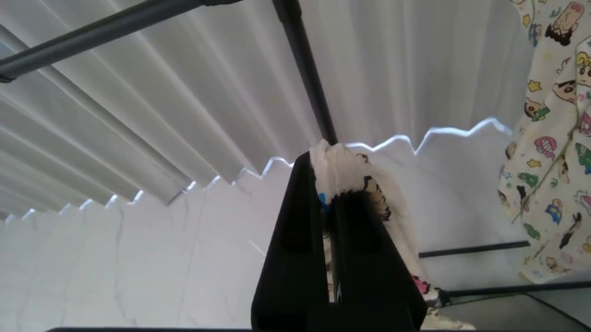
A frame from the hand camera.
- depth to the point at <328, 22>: 923 millimetres
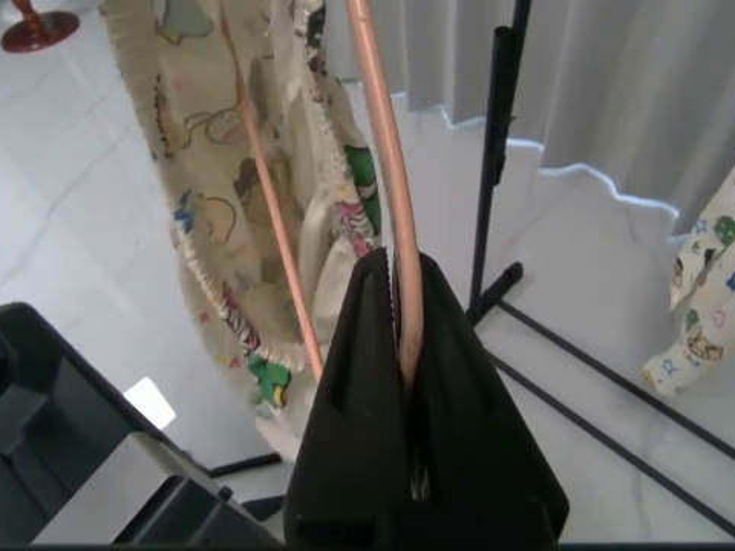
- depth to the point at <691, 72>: 1129 millimetres
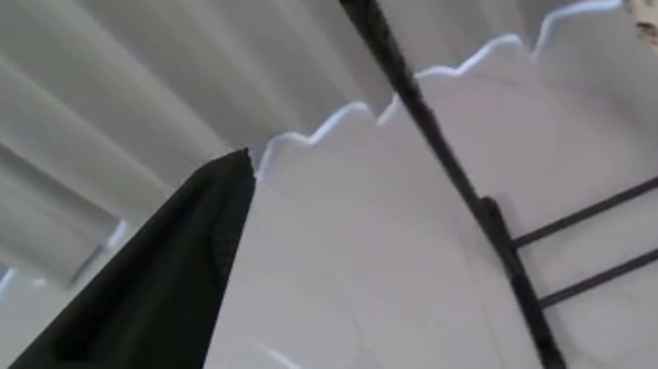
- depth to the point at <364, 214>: 1401 millimetres
